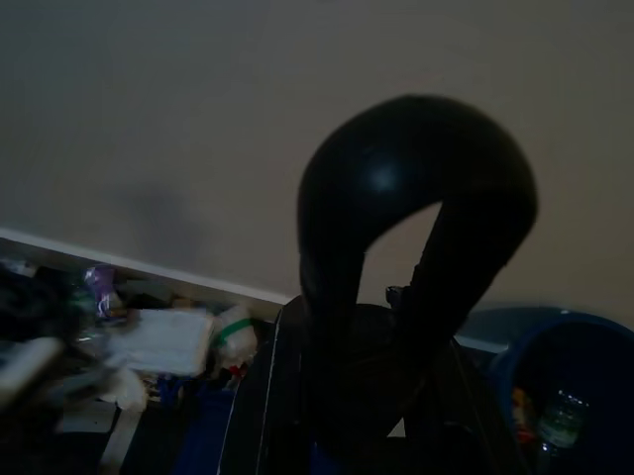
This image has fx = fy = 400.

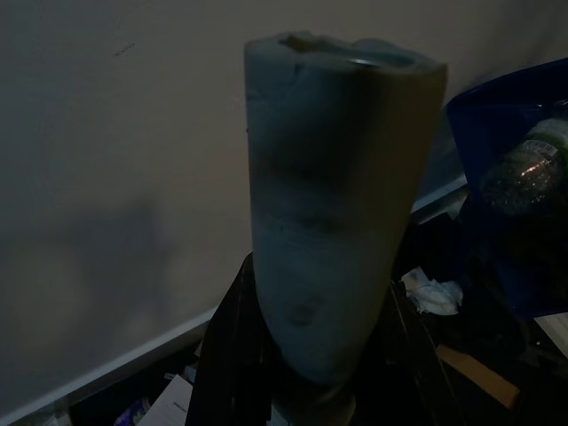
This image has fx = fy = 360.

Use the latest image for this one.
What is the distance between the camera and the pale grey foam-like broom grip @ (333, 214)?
I'd estimate 54 millimeters.
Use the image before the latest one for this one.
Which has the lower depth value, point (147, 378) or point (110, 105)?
Point (110, 105), by the look of it.
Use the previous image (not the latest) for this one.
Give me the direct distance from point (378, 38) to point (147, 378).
About 570 millimeters.
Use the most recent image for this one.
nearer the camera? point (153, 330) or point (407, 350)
Point (407, 350) is closer.
